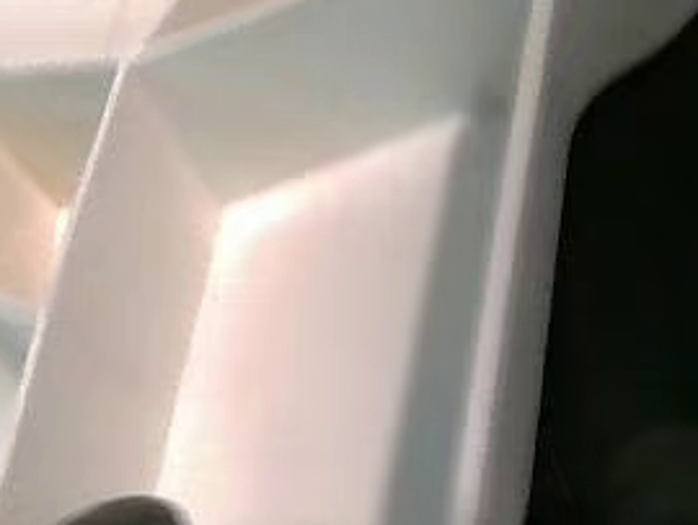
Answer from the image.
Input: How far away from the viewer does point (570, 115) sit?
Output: 5.8 inches.
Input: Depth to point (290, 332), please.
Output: 5.9 inches.
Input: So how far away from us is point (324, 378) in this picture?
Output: 5.7 inches.
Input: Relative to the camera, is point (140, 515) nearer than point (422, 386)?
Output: Yep.
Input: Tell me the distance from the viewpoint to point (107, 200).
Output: 5.7 inches.
